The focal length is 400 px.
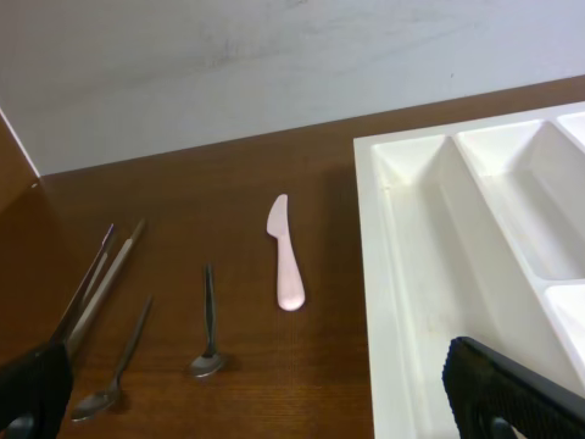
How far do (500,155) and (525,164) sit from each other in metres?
0.02

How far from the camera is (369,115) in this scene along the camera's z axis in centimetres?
57.1

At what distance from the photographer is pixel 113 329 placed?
1.086 ft

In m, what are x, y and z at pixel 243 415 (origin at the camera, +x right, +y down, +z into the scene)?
(-0.032, 0.124, 0.248)

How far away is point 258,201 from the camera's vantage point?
449 mm

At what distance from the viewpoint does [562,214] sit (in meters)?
0.34

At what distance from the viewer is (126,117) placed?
602 mm

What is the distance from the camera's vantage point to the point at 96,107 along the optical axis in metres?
0.60

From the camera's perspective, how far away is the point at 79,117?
60.8 centimetres

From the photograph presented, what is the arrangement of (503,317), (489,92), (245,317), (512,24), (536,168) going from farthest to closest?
(489,92), (512,24), (536,168), (245,317), (503,317)

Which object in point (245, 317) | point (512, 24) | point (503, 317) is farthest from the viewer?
point (512, 24)

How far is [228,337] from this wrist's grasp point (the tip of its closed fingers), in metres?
0.22

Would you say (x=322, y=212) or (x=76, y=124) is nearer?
(x=322, y=212)

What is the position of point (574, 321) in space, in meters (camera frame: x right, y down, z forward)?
(0.159, 0.058, 0.236)

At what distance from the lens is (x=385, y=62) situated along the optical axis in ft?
1.74

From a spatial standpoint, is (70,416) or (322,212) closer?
(70,416)

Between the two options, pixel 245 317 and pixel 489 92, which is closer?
pixel 245 317

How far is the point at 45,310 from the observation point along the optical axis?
1.212 ft

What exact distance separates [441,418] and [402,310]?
78 millimetres

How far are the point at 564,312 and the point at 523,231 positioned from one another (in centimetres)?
11.1

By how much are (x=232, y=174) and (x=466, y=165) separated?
0.951 feet

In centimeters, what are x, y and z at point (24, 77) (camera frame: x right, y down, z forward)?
(-41.5, -22.1, 57.8)

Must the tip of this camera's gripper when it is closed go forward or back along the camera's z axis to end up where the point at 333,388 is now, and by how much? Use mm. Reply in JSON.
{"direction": "forward", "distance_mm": 157}

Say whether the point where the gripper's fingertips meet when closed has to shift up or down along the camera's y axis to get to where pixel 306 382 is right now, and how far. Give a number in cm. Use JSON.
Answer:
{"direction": "down", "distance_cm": 7.2}

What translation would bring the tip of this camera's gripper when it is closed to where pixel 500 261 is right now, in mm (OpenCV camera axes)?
(139, -7, 165)

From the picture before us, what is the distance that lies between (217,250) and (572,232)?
0.30m

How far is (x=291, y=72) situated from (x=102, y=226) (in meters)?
0.32
